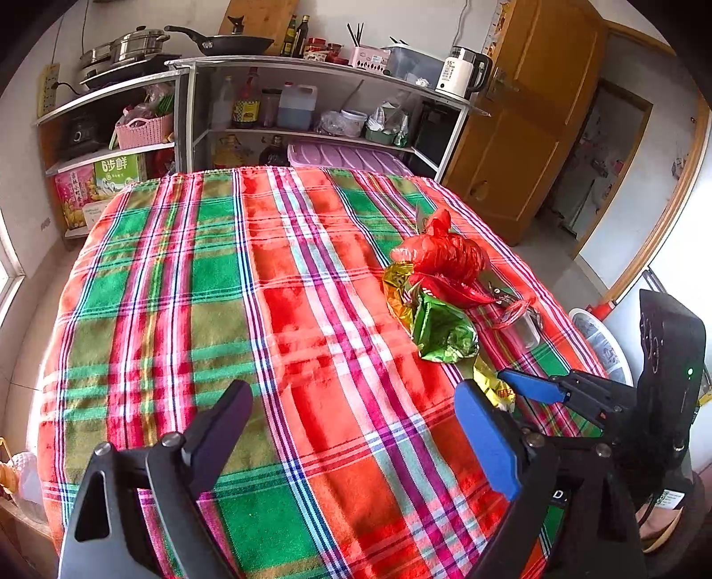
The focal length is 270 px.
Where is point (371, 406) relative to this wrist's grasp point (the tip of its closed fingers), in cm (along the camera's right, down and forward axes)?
(1.2, 2.8, 3.3)

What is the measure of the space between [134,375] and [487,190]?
1536 mm

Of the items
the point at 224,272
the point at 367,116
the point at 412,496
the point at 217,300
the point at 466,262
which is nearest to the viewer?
the point at 412,496

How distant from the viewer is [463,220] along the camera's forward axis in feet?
1.297

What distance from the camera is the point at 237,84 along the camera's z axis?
2.462 ft

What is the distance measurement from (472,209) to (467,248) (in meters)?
1.276

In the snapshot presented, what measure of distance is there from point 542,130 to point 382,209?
138.5cm

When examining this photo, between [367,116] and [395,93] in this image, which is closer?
[395,93]

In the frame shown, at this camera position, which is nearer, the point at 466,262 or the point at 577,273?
the point at 466,262

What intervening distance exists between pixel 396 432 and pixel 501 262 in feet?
0.948

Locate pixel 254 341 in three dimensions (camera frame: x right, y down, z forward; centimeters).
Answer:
(-6.5, 2.4, 17.3)

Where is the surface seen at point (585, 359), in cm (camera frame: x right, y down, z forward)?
(29.8, 6.8, 25.1)

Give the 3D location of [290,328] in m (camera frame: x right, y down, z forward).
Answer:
(-0.043, 0.015, 0.186)

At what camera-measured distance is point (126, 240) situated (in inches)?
8.00

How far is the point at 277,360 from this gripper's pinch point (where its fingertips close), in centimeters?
6.1

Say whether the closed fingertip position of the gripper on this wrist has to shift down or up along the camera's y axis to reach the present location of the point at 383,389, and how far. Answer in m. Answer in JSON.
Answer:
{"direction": "down", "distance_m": 0.020}

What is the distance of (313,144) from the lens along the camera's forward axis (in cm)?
106.9

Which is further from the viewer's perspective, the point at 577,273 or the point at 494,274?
the point at 577,273

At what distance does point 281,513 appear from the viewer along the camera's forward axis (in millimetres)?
109

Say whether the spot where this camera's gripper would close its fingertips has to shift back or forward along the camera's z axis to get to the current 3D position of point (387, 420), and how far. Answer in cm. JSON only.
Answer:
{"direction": "forward", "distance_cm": 2.8}

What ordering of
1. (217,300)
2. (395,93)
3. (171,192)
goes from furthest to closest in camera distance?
(395,93) → (171,192) → (217,300)

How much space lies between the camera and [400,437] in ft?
0.498

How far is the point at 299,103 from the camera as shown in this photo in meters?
0.894

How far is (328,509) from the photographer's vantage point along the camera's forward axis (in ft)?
0.376

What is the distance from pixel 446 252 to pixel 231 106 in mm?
1117

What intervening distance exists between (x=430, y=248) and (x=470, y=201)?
1.287 meters

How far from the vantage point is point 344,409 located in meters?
0.159
